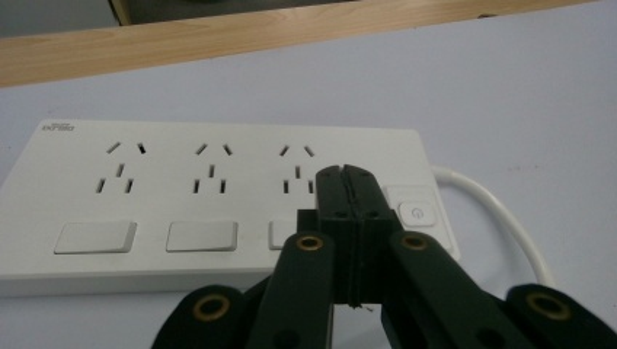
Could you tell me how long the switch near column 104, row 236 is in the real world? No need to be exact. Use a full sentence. Based on the photo, the length of the switch near column 104, row 236 is estimated at 3 cm.
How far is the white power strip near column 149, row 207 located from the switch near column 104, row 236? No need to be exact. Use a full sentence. distance from the white power strip near column 149, row 207 to the switch near column 104, row 236 is roughly 2 cm
